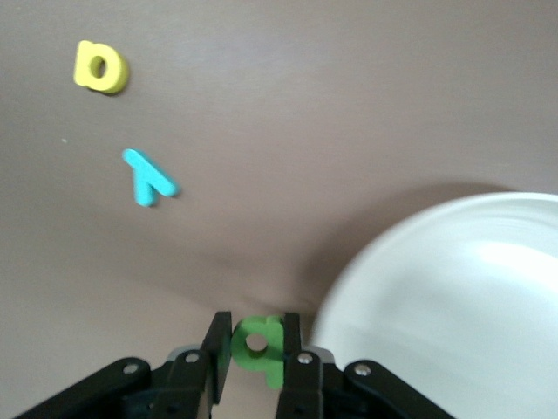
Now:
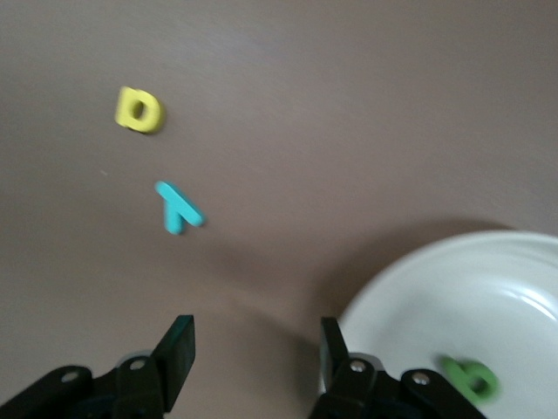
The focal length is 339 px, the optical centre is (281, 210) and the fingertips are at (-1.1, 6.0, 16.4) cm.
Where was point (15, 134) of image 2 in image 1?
out of view
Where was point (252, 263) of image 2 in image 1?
[233, 236]
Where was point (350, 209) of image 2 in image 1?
[339, 175]
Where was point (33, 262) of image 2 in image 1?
out of view
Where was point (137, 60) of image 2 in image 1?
[94, 10]
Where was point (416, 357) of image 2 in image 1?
[400, 339]
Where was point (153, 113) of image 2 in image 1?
[115, 71]
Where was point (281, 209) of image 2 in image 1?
[263, 176]
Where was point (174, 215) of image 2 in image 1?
[144, 186]
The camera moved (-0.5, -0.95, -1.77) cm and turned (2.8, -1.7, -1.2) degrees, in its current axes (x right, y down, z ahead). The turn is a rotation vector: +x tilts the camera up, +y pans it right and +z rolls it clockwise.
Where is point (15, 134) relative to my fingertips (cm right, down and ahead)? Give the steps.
In image 1: out of view, so can't triangulate
Depth by eye ≈ 22.7 cm
Right of the camera ≈ -18.1 cm
Down from the camera ≈ -5.2 cm
Offset = (right, down, depth) - fingertips = (-18.1, -5.2, 22.7) - (-1.1, 6.0, 16.4) = (-17.0, -11.2, 6.3) cm
Between the fingers? no
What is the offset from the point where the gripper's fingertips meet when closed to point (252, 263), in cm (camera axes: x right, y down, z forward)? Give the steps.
In image 1: (233, 236)
Lens distortion: small
With the camera's turn undone = (233, 236) rotated by (-2.8, 1.7, 1.2) degrees = (242, 252)
Disparity in y = 252 - 263 = -11 px
Pixels from centre = 252 - 210 = 42 px
Depth = (focal length · move down - pixels from centre · move ahead) / disparity = (339 · (-0.95) - 42 · (-1.77)) / (-11) = (-322.05 - (-74.34)) / (-11) = -247.71 / (-11) = 22.5 cm
Right of the camera = (x - centre x) · depth / focal length = (252 - 281) · 22.5 / 339 = -1.9 cm
Down from the camera = (y - centre y) · depth / focal length = (263 - 210) · 22.5 / 339 = 3.5 cm
Offset = (right, down, depth) - fingertips = (-1.9, 3.5, 22.5) - (-1.1, 6.0, 16.4) = (-0.8, -2.5, 6.1) cm
Between the fingers? no
